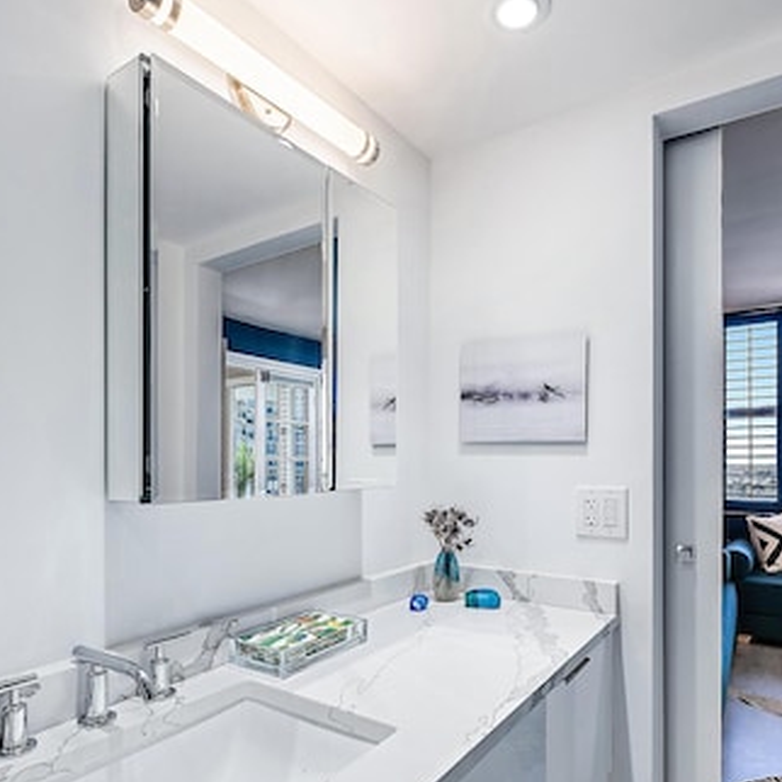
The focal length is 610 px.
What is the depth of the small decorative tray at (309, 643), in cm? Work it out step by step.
Edge pixels: (239, 665), (364, 619)
Physical span ≈ 26.8 cm
Span in the image = sqrt((364 - 239)^2 + (665 - 619)^2) = 133 px
Distance = focal length * physical span / span in the image = 610 * 26.8 / 133 = 122.9 cm
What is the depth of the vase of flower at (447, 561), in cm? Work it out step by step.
Edge pixels: (442, 506), (455, 599)
Physical span ≈ 27.1 cm
Span in the image = sqrt((455 - 442)^2 + (599 - 506)^2) = 94 px
Distance = focal length * physical span / span in the image = 610 * 27.1 / 94 = 175.9 cm
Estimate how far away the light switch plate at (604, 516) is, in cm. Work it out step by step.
Edge pixels: (601, 486), (601, 540)
Physical span ≈ 13.6 cm
Span in the image = 540 - 486 = 54 px
Distance = focal length * physical span / span in the image = 610 * 13.6 / 54 = 153.6 cm
